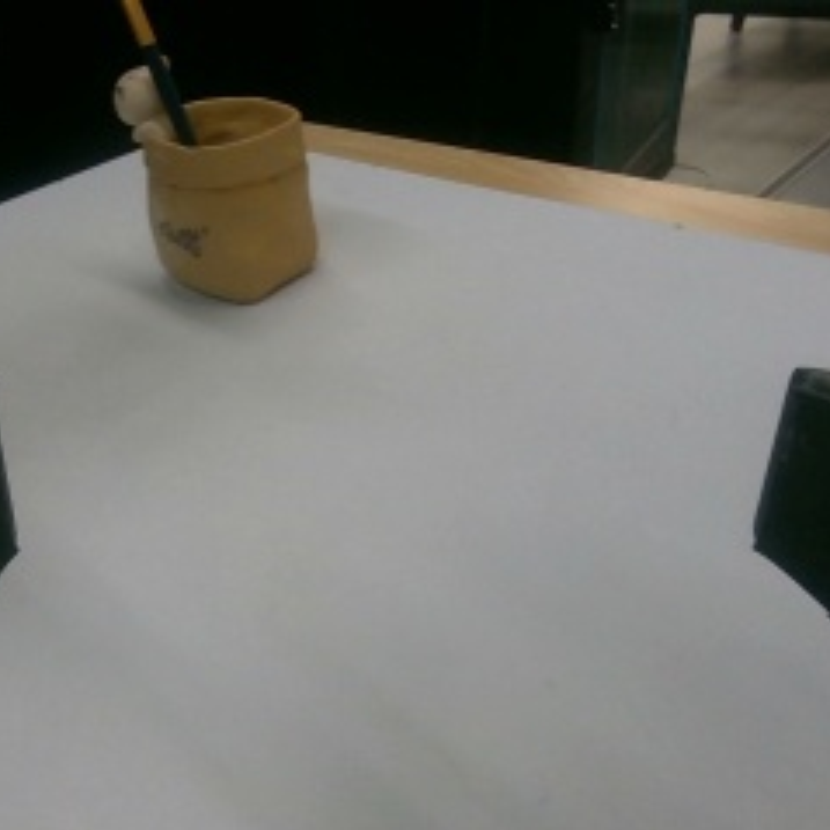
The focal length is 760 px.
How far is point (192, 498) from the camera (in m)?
0.258
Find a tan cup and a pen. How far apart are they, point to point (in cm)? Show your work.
Tan cup: pixel (230, 182), depth ≈ 32.8 cm
Pen: pixel (185, 130), depth ≈ 33.6 cm
Difference across the image ≈ 3.3 cm
Depth difference = 33.6 - 32.8 = 0.8 cm
Total distance = sqrt(difference across the image^2 + depth difference^2) = sqrt(3.3^2 + 0.8^2) = 3.4 cm
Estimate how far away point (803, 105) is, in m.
2.548
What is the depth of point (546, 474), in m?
0.247
